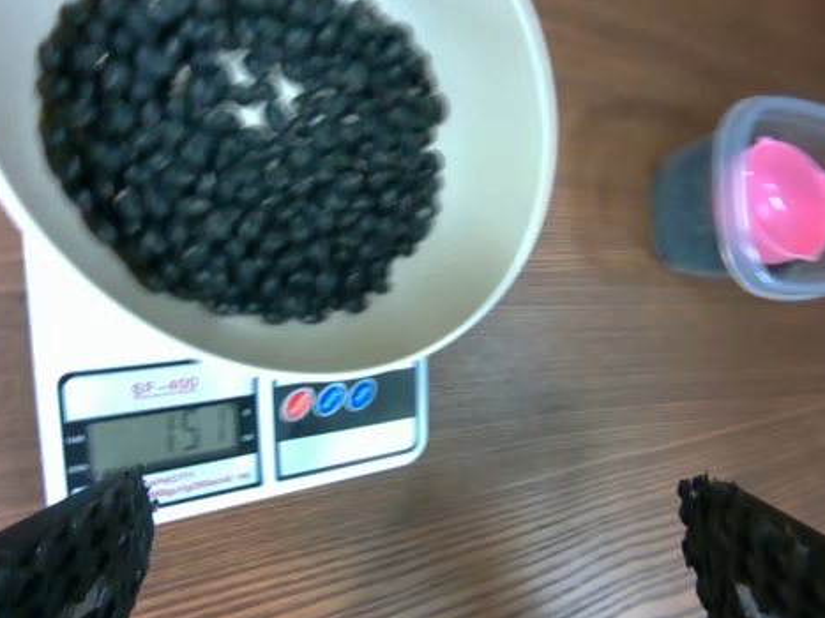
For alignment with the bowl at x=477, y=32, how should the TCP move across and up or down in its own frame? Answer in a sentence.
Answer:
To line the gripper up with the bowl at x=477, y=32, it should move 1.7 cm right and 7.0 cm up.
Along the approach vector, what's the offset from the TCP to the pink scoop? Answer in a sentence.
Answer:
Ignoring sideways offset, the pink scoop is ahead of the fingertips along the gripper's axis by 26.8 cm.
Given the gripper's current pointing direction, how far ahead of the fingertips is the scale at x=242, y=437? Answer in a sentence.
Answer:
The along-axis distance from the fingertips to the scale works out to 11.0 cm.
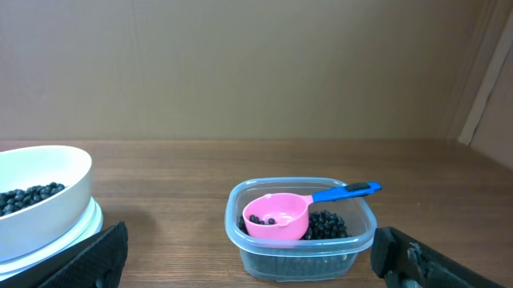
Along the approach vector, what's the offset from the TCP to the bowl at x=40, y=165? Answer in a sentence.
Answer:
Ignoring sideways offset, the bowl at x=40, y=165 is ahead of the fingertips along the gripper's axis by 23.7 cm.
Given the gripper's current pointing direction, how far ahead of the fingertips is the white scale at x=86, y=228? Answer in a sentence.
Answer:
The along-axis distance from the fingertips to the white scale works out to 17.0 cm.
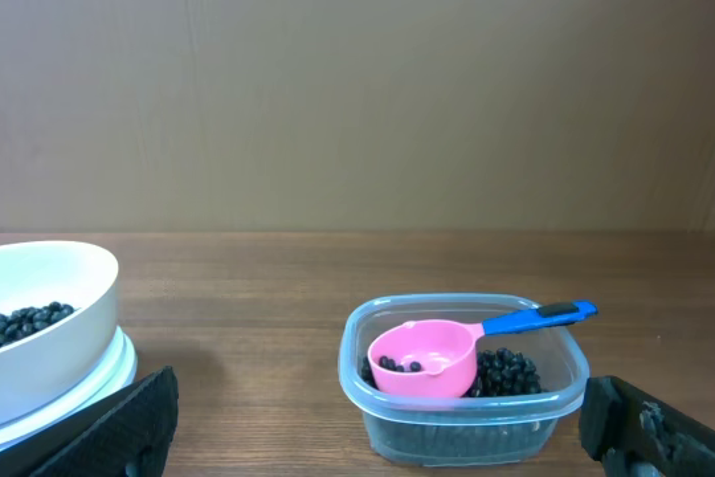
Along the approach vector, what's the offset from the TCP to the scoop? Answer in a sentence.
Answer:
Ignoring sideways offset, the scoop is ahead of the fingertips along the gripper's axis by 18.0 cm.
Given the gripper's current pointing direction, how far ahead of the fingertips is the bowl at x=29, y=273? Answer in a sentence.
Answer:
The along-axis distance from the fingertips to the bowl at x=29, y=273 works out to 23.6 cm.
